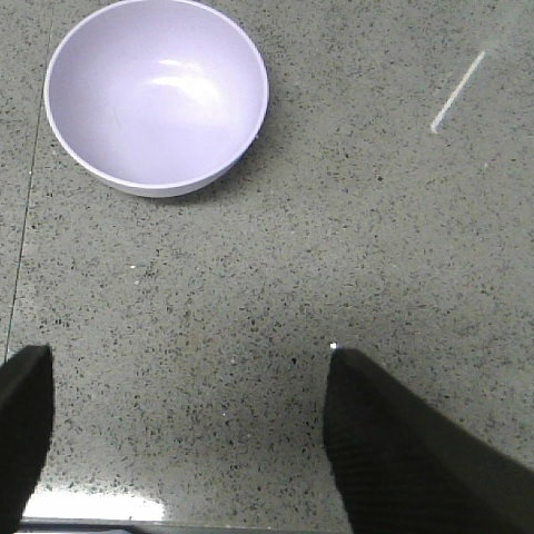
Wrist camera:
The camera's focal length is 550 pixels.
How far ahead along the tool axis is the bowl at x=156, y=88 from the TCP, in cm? 29.3
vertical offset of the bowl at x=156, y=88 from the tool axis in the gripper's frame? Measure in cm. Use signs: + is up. 3.8
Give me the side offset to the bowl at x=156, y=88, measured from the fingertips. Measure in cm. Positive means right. -2.4
